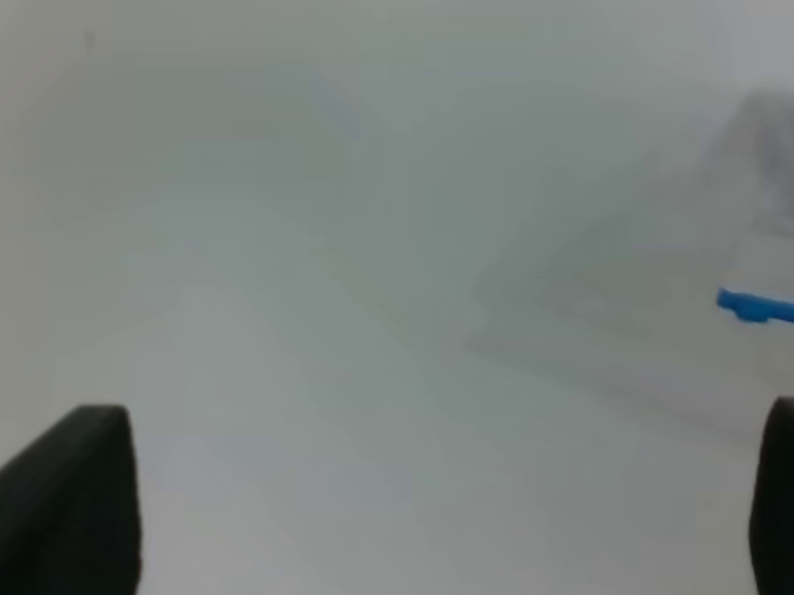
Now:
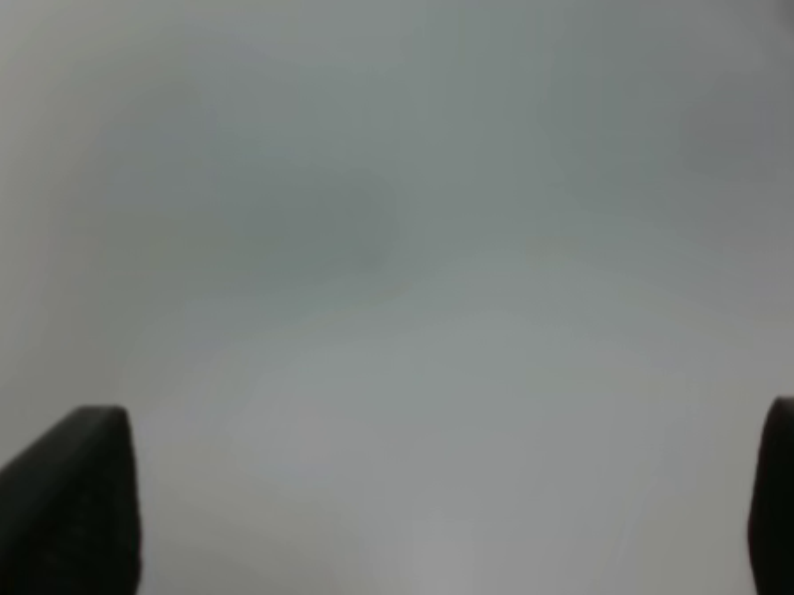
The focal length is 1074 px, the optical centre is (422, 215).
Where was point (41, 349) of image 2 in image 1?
out of view
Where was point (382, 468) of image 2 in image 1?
out of view
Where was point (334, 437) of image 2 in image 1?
out of view
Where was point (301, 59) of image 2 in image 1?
[273, 483]
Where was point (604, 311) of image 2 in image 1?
out of view
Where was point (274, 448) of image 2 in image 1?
out of view
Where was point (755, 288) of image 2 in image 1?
out of view
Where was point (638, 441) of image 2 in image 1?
out of view
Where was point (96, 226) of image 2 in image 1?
out of view
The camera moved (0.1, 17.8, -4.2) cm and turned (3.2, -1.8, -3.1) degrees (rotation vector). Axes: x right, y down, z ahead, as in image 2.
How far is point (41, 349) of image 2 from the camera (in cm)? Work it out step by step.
In image 1: out of view, so can't triangulate
Estimated depth ≈ 35.3 cm
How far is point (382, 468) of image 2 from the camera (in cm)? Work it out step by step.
In image 1: out of view, so can't triangulate
Estimated depth ≈ 33.5 cm
